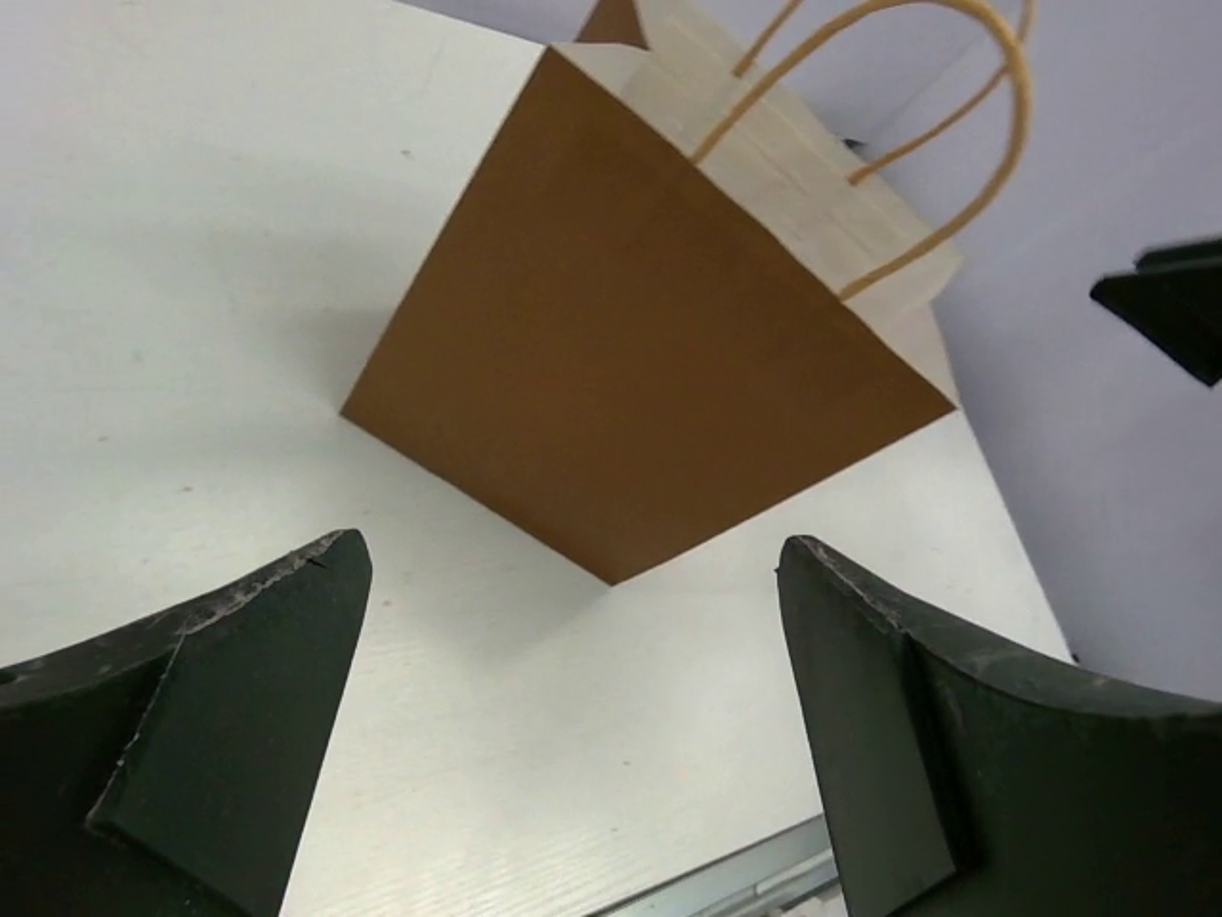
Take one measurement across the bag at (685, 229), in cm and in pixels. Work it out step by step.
Actual size ≈ 20.2 cm
Edges: (503, 126), (948, 379)
Size in pixels = √((948 − 503)² + (379 − 126)²) = 512 px
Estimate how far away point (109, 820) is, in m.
0.073
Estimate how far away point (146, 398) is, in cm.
40.4
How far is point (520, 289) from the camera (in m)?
0.337
